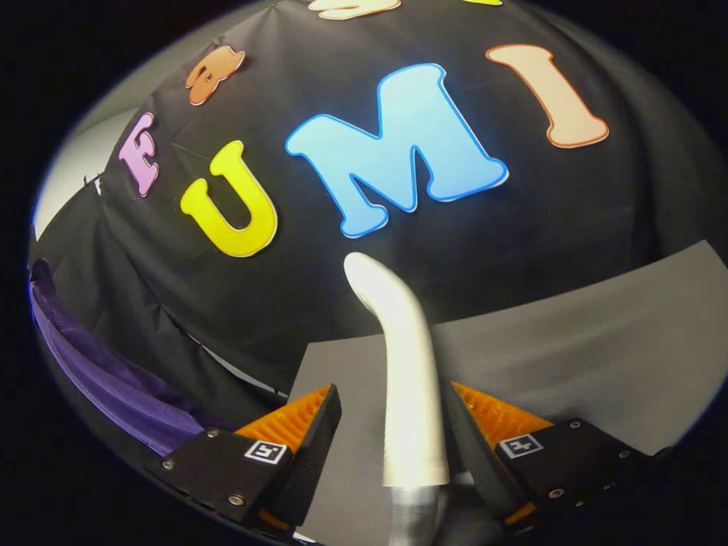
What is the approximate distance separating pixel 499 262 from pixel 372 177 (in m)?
0.312

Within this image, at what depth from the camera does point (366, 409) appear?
0.184 m

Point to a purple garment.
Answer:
(100,372)

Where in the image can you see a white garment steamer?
[404, 379]

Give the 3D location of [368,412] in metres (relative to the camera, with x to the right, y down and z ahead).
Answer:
(0.001, 0.136, 0.182)

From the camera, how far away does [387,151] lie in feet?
1.268

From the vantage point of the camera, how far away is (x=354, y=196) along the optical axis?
1.507 feet

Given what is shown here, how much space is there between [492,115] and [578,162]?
7.35 inches

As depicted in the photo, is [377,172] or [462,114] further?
[377,172]

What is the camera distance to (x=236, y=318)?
780 mm

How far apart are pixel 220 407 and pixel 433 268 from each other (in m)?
0.866

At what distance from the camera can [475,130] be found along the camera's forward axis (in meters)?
0.315

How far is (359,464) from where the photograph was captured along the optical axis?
5.61 inches

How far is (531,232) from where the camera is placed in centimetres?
39.0

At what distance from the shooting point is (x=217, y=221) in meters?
0.579

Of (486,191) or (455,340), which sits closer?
(455,340)

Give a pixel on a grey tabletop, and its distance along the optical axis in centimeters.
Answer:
(577, 364), 11.3 centimeters

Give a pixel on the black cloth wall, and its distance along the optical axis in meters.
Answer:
[502,249], 0.432 meters

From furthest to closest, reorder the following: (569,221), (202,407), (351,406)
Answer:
(202,407), (569,221), (351,406)

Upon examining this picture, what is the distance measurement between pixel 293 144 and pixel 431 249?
0.375 metres

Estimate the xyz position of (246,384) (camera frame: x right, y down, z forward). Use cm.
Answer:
(-42.7, 44.1, 72.2)
